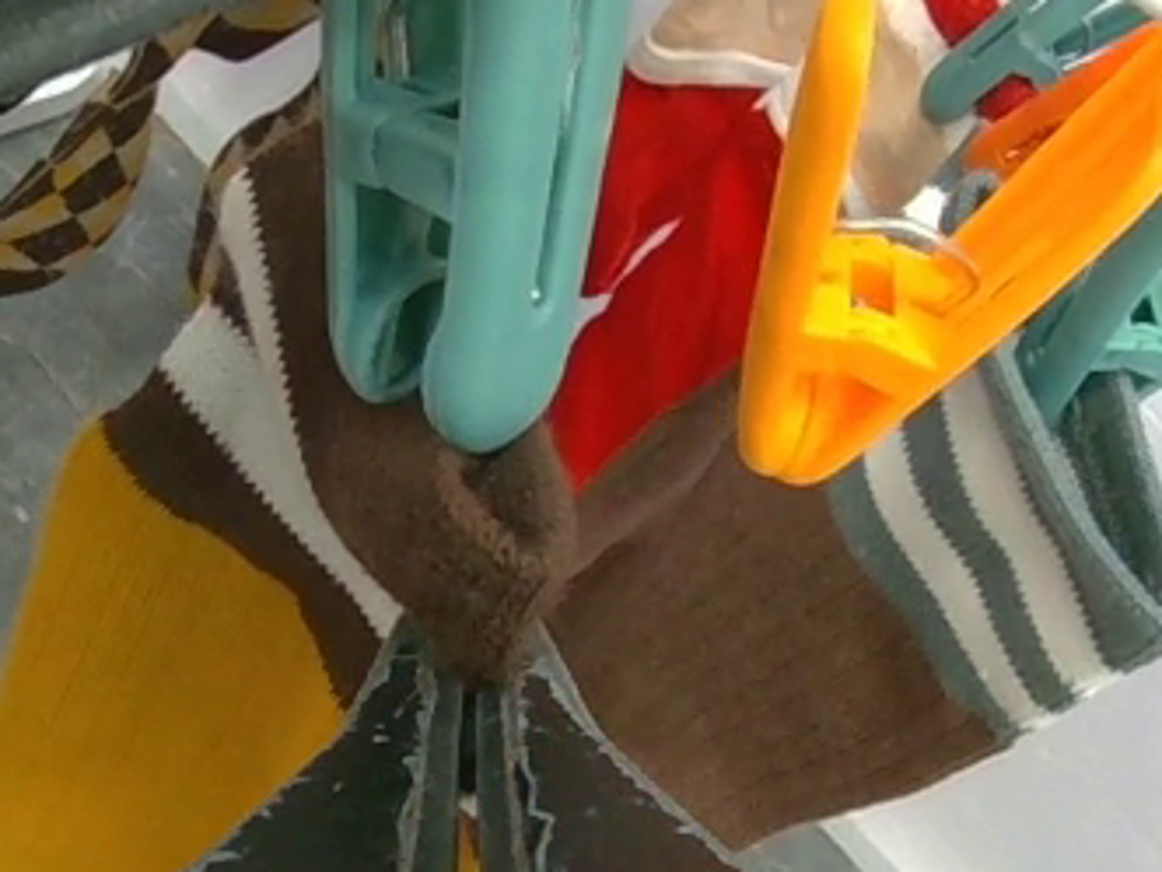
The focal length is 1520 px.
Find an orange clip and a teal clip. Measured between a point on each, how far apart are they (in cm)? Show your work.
Orange clip: pixel (883, 313), depth ≈ 14.7 cm
Teal clip: pixel (481, 22), depth ≈ 10.5 cm
Gap in the image plane ≈ 4.2 cm
Depth gap = 14.7 - 10.5 = 4.2 cm
Straight-line distance = sqrt(gap in the image plane^2 + depth gap^2) = sqrt(4.2^2 + 4.2^2) = 5.9 cm
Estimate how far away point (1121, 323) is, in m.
0.201
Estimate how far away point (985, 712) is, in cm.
22.7
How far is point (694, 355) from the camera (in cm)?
37.0
